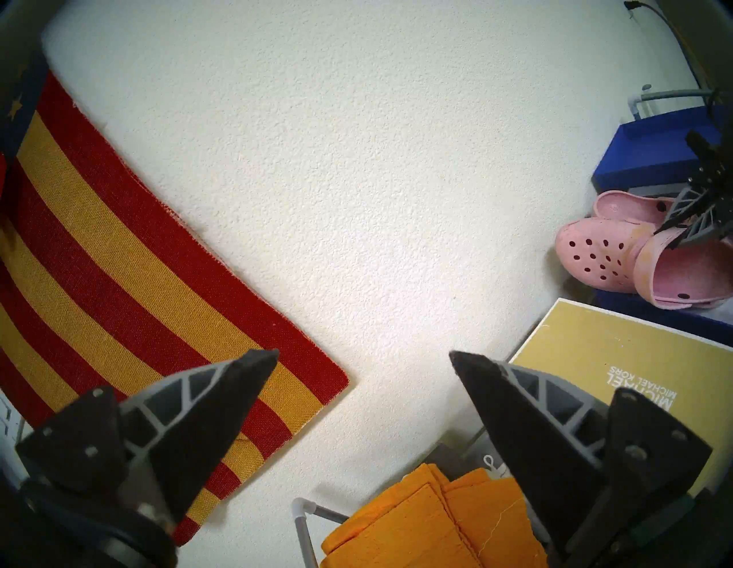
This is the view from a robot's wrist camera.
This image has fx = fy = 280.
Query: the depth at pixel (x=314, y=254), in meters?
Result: 0.310 metres
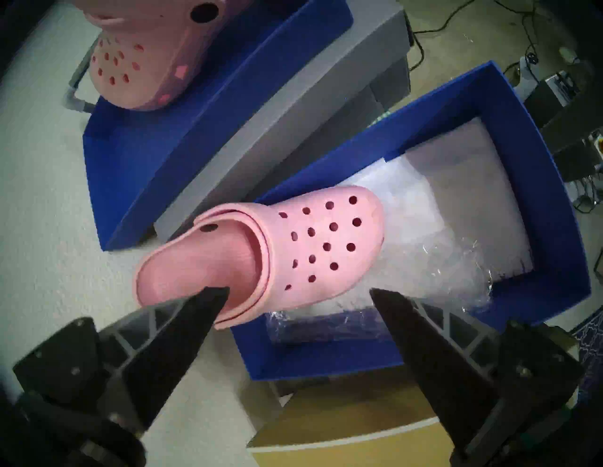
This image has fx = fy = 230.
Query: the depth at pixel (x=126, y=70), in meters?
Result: 0.149 metres
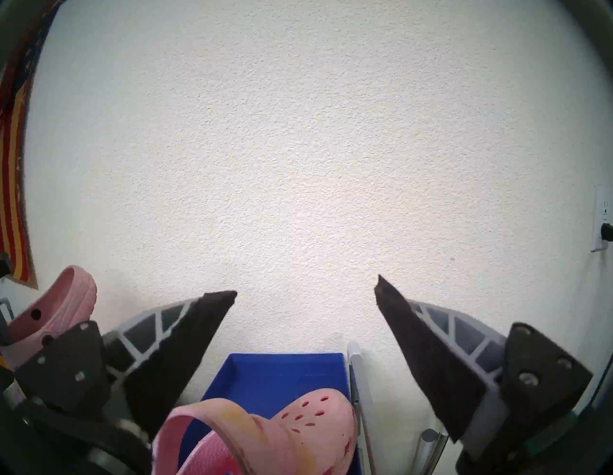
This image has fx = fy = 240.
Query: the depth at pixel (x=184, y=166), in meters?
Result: 0.306 metres
